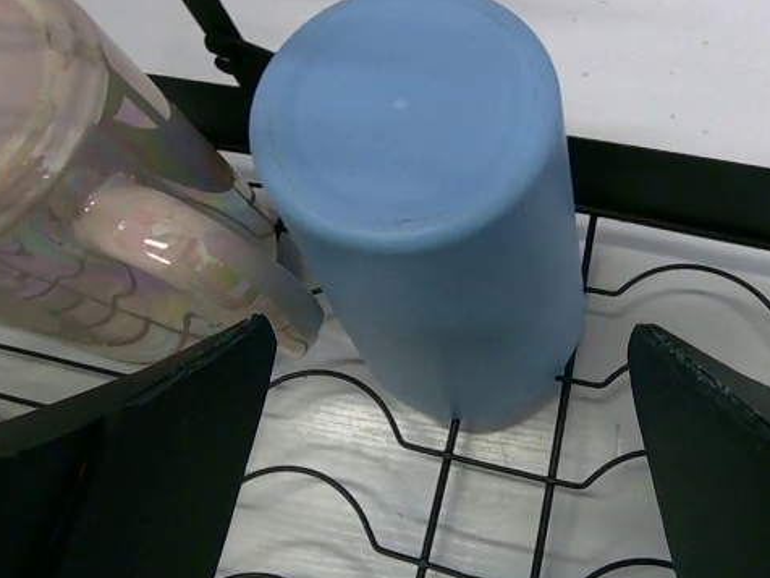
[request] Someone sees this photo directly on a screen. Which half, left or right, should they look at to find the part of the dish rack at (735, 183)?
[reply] right
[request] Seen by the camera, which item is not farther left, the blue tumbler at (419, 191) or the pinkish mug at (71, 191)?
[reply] the blue tumbler
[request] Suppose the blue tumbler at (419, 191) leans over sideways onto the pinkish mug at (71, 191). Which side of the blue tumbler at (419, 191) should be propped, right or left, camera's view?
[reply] left
